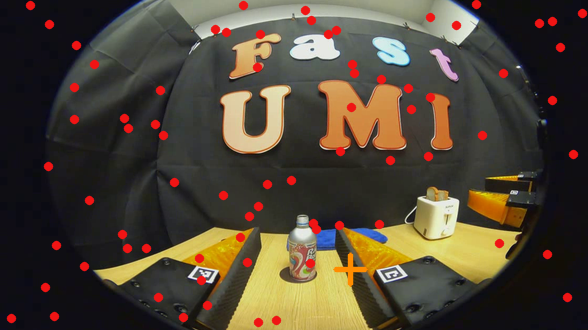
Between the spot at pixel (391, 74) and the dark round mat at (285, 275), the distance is 975 millimetres.
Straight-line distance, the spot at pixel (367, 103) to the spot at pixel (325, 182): 406 millimetres.
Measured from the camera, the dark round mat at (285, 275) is 348 millimetres away.
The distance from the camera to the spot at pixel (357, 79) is 613 millimetres.
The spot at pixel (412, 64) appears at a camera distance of 571 millimetres.
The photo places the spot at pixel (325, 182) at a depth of 631 millimetres.
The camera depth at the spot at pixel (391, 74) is 596 millimetres.
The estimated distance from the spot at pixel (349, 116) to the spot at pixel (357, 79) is 217 millimetres.
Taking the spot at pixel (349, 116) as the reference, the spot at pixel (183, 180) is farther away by 94 millimetres.
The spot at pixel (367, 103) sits 605 millimetres from the camera.
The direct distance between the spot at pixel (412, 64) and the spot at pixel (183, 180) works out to 1370 millimetres.
